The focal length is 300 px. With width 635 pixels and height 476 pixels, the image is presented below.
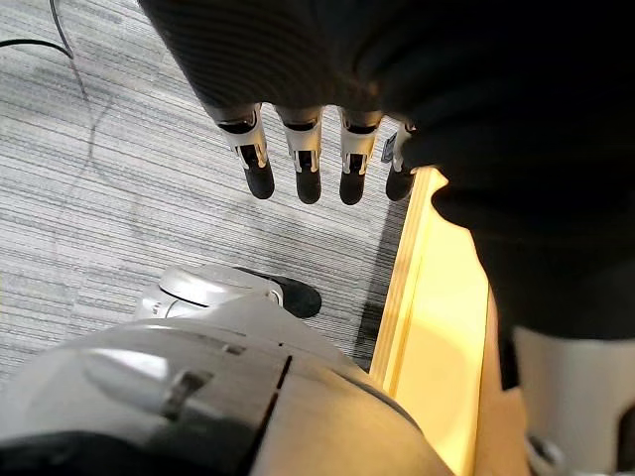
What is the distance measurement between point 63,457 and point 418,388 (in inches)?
16.21

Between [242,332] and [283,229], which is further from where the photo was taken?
[283,229]

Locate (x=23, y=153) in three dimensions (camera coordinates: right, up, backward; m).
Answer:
(-0.499, 0.155, -0.487)

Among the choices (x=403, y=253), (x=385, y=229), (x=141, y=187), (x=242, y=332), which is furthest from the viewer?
(x=385, y=229)

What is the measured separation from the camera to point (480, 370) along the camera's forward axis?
1.423 ft

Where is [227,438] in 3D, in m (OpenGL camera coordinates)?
(-0.023, -0.045, -0.071)

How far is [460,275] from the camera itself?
445 millimetres

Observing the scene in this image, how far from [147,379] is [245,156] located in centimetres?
9.8

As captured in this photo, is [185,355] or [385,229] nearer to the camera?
[185,355]

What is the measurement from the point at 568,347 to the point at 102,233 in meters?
0.626

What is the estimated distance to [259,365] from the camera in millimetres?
100

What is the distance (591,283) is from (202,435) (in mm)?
86

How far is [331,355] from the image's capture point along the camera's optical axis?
0.443 ft

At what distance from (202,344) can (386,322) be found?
373 mm

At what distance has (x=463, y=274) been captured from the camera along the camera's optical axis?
0.447 meters

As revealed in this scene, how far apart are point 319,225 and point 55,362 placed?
528mm

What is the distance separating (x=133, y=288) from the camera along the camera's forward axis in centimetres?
51.9

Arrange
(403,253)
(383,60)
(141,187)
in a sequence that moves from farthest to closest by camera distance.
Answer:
(141,187), (403,253), (383,60)

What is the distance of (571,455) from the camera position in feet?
0.209

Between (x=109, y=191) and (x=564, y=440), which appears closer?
(x=564, y=440)

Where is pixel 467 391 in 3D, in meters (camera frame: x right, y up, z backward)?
(0.201, -0.205, -0.426)

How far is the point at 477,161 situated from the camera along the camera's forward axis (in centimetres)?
5.2

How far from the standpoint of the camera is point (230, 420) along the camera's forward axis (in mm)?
76
